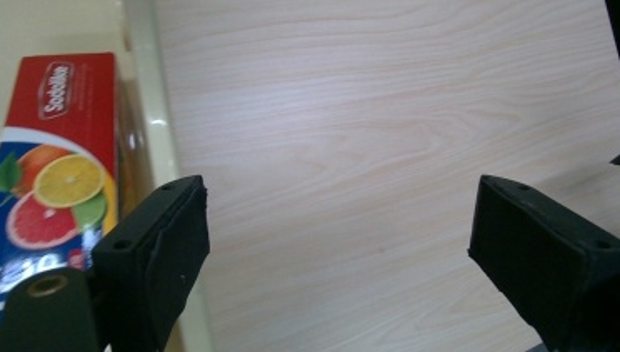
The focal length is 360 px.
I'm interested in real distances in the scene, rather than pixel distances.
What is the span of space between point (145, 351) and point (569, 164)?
490 millimetres

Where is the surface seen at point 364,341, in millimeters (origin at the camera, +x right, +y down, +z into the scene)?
(48, 146, 322)

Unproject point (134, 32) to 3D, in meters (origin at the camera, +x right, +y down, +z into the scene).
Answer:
(-0.066, -0.054, 0.133)

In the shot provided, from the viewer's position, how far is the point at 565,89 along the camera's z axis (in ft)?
1.41

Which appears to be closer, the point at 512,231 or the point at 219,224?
the point at 512,231

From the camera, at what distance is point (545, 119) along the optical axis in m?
0.42

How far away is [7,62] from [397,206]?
328mm

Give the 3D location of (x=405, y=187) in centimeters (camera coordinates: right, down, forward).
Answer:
(9.1, 1.1, 34.7)

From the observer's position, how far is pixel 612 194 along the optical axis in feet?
1.46

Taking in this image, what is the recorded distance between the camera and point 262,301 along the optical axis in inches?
11.60

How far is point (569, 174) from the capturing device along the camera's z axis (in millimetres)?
423

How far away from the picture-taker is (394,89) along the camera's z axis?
0.35 metres

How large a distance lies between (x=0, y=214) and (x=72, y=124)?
0.06 m

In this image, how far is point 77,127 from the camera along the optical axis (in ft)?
0.60

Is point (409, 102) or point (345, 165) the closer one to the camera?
point (345, 165)

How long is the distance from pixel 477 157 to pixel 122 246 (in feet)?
1.24

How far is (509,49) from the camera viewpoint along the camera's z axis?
40.5cm

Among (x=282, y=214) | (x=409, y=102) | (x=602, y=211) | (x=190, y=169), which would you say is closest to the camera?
(x=190, y=169)

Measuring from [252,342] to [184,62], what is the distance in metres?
0.23

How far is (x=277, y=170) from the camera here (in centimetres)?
30.6

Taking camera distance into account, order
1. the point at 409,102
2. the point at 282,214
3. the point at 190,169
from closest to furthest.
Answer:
1. the point at 190,169
2. the point at 282,214
3. the point at 409,102

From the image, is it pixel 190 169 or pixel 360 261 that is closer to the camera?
pixel 190 169

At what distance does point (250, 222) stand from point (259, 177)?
1.48 inches
